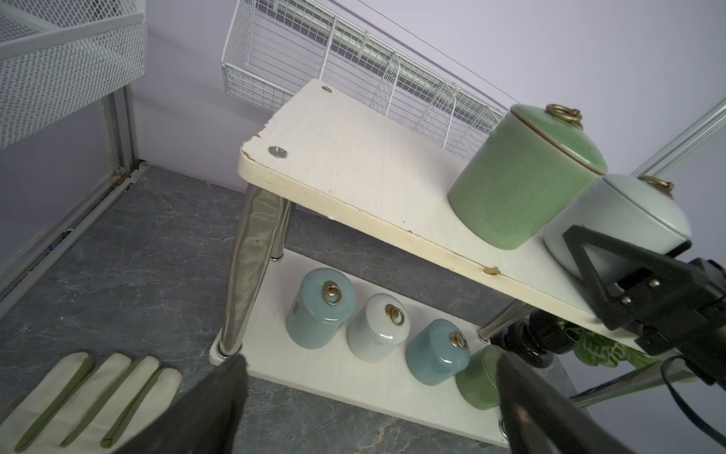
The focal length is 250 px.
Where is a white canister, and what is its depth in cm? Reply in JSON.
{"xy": [379, 330], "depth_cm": 35.5}
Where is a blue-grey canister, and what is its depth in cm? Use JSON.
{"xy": [323, 305], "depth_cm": 33.1}
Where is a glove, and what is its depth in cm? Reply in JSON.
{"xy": [89, 407], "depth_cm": 28.0}
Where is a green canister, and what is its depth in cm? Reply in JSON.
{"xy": [538, 161], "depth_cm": 17.3}
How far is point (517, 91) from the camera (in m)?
0.528
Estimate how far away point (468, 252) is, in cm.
18.9
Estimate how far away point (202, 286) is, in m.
0.429
